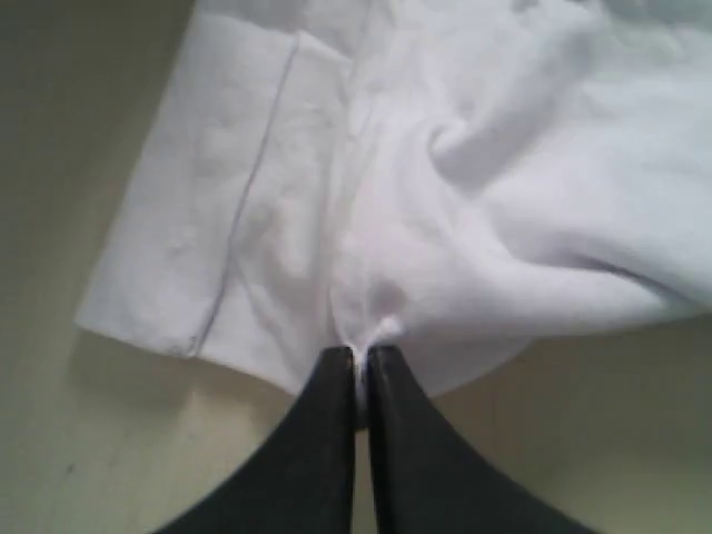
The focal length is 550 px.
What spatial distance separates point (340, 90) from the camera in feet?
0.708

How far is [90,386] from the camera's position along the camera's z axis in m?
0.209

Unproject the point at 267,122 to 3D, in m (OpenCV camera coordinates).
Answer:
(-0.034, -0.047, 0.217)

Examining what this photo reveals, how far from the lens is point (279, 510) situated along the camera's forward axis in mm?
63

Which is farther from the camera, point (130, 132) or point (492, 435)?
point (130, 132)

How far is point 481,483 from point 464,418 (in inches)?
4.73

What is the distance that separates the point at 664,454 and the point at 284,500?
15.2 centimetres

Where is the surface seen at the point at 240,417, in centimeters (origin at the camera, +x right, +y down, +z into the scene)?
(-4.0, 6.3, 19.7)

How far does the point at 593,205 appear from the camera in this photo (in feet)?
0.571

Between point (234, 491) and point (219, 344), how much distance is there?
0.134m

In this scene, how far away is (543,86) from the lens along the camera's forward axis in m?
0.193

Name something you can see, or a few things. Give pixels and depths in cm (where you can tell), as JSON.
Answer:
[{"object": "folded sleeve", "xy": [200, 223]}, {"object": "T-shirt", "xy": [502, 167], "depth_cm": 19.0}]

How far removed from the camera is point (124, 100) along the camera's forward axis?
230mm

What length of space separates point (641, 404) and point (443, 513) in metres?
0.141

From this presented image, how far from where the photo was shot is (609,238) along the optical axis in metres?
0.169

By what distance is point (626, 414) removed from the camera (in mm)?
175

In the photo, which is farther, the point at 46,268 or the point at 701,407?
the point at 46,268
